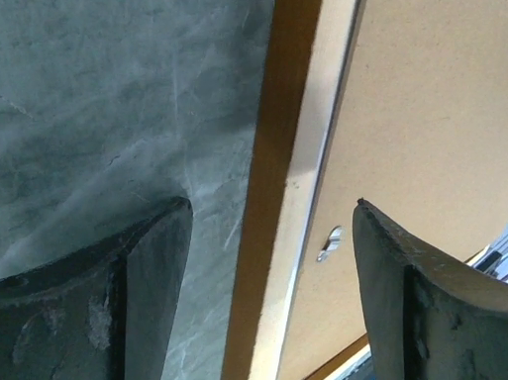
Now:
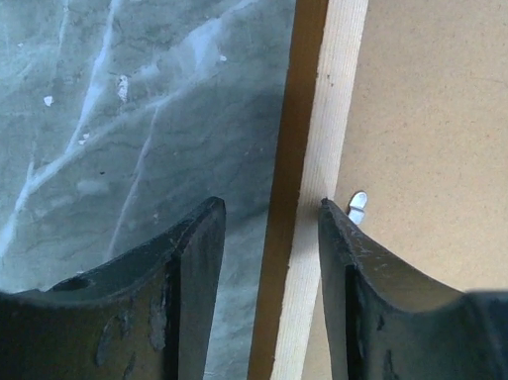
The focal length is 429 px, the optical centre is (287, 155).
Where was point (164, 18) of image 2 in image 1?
out of view
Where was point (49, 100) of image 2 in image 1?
out of view
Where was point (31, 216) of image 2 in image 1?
out of view
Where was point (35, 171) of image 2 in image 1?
out of view
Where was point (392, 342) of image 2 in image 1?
on the gripper
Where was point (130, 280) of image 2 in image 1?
on the gripper
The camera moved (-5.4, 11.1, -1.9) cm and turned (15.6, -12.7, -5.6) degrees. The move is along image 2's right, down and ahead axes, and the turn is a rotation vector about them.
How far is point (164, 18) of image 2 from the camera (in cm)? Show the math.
In image 1: out of view, so can't triangulate
Estimated depth: about 12.6 cm
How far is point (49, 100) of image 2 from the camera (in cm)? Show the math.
In image 1: out of view, so can't triangulate
Estimated depth: about 11.9 cm
